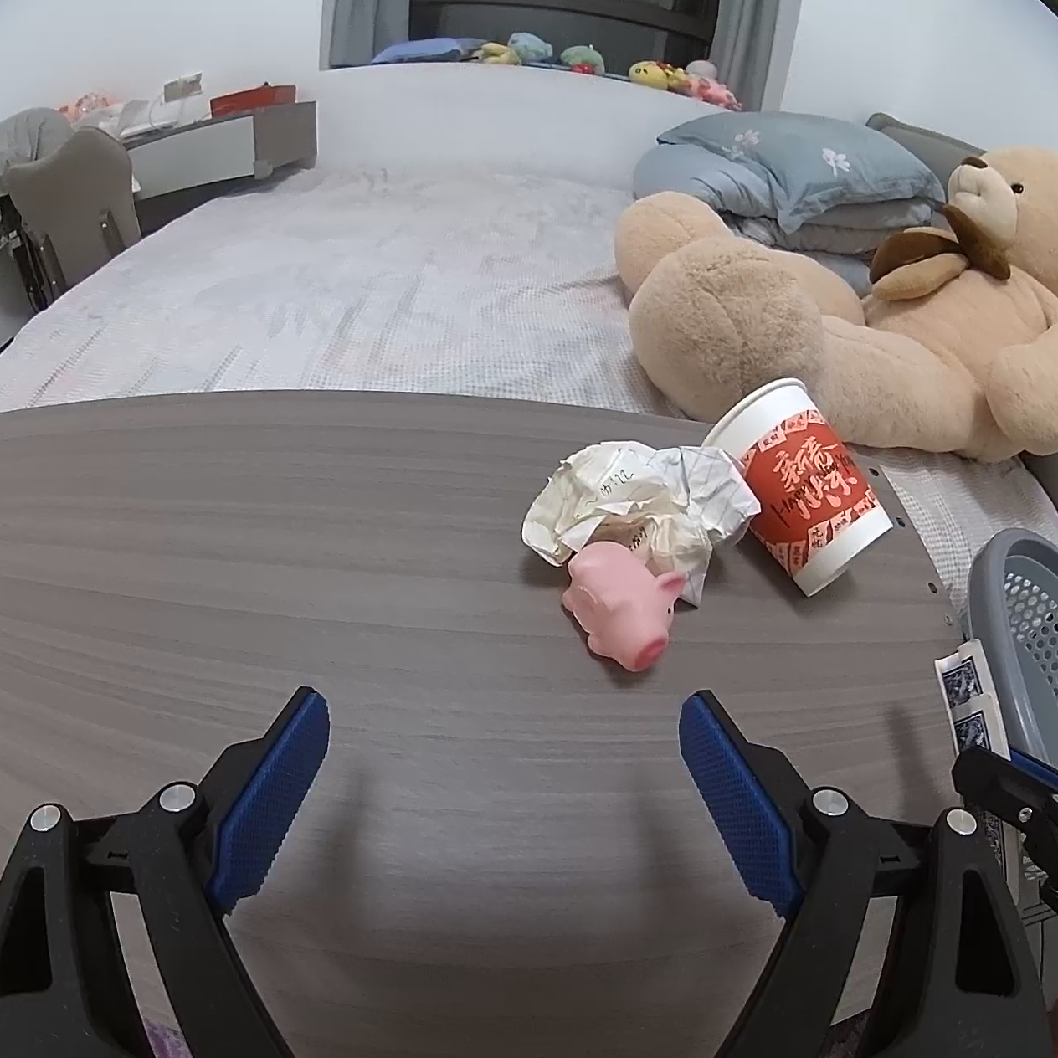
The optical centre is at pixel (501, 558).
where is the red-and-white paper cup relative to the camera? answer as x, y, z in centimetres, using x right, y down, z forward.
(12.6, -1.7, 18.0)
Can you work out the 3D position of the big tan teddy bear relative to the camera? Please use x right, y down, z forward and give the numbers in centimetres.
(15.2, -18.0, 33.7)
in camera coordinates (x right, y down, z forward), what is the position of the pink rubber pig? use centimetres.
(3.7, 1.3, 16.5)
